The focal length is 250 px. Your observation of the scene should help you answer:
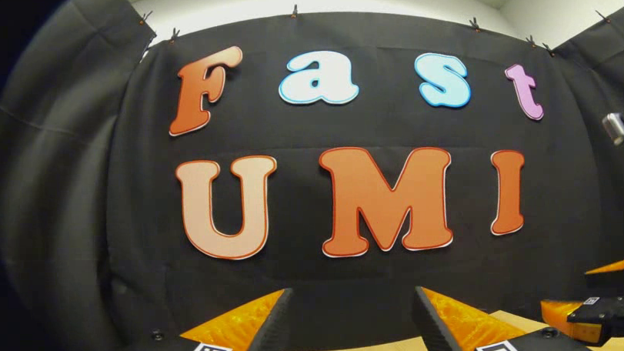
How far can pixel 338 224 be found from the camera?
0.626m

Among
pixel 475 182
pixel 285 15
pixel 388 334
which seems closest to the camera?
pixel 388 334

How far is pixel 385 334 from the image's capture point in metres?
0.575

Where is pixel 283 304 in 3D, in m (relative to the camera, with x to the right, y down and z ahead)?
(-0.020, 0.087, 0.130)

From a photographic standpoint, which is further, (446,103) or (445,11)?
(445,11)

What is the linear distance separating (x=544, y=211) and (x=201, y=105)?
4.494 feet

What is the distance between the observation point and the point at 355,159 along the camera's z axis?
66.5 centimetres

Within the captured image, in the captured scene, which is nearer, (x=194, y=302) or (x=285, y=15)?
(x=194, y=302)

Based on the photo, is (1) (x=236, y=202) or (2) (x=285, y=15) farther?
(2) (x=285, y=15)

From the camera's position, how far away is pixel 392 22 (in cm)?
87.4

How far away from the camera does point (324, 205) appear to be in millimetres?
642

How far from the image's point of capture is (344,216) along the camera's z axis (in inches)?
24.76

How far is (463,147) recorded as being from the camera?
0.690m

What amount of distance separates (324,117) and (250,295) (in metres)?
0.639

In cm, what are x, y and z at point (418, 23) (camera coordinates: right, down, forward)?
(45.6, -82.4, 87.0)

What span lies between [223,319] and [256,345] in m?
0.035

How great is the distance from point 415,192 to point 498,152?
386 millimetres

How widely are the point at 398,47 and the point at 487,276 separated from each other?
1.031 meters

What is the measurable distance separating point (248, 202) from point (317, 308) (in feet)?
1.256

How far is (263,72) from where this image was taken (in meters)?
0.816

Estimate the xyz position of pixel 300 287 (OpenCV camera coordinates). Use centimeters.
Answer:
(-4.1, 34.3, 60.8)

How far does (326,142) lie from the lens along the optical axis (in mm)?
703

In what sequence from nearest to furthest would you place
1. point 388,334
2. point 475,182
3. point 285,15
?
point 388,334
point 475,182
point 285,15
